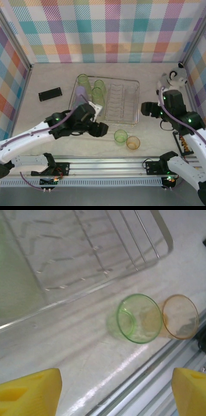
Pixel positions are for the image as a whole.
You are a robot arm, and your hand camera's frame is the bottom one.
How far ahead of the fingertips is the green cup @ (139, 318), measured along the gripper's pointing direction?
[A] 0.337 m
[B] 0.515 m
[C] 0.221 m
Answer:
[C]
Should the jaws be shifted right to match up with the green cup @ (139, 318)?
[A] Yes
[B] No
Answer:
[A]
